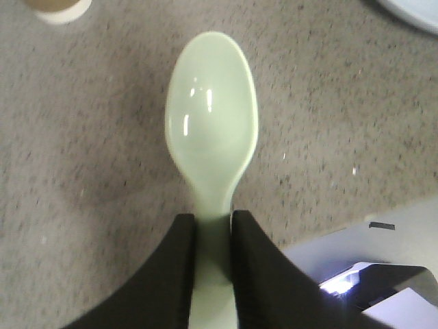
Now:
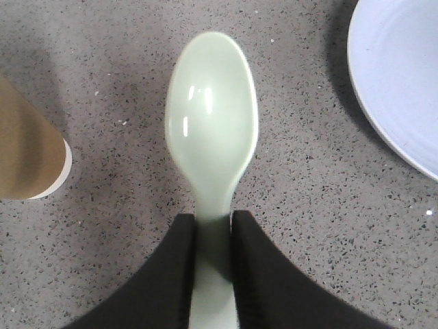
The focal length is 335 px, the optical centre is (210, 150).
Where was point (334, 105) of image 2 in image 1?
out of view
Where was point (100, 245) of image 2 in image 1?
[111, 62]
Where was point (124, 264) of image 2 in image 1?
[131, 78]
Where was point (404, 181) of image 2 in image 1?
[382, 29]
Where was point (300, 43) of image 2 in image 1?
out of view
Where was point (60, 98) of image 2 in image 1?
out of view
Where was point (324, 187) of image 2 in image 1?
[310, 30]
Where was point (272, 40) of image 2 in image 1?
out of view
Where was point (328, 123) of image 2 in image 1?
out of view
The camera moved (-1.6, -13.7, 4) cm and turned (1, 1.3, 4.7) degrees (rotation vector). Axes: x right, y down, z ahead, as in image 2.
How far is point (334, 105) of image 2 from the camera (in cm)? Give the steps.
Same point in image 1: out of view, so can't triangulate
Estimated depth ~ 28.4 cm
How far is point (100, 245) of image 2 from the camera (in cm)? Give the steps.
Same point in image 1: (111, 62)
Lens distortion: small
With the camera's turn undone = (111, 62) rotated by (-1, -1.3, -4.7) degrees = (96, 76)
Parallax in y = 76 - 245 = -169 px
Pixels from centre = 76 - 150 = -74 px
Depth = (focal length * move down - pixels from centre * move ahead) / parallax = (335 * (-13.7) - (-74) * 4) / (-169) = (-4589.5 - (-296)) / (-169) = -4293.5 / (-169) = 25.4 cm
